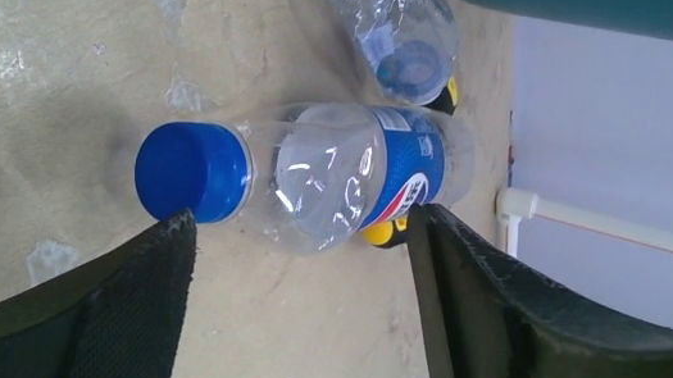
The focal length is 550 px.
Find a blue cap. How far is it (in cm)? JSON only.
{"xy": [190, 158], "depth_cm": 15.4}
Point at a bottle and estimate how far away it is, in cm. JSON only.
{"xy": [314, 171], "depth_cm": 18.4}
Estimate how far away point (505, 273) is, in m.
0.096
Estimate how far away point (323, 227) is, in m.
0.194
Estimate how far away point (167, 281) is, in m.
0.119
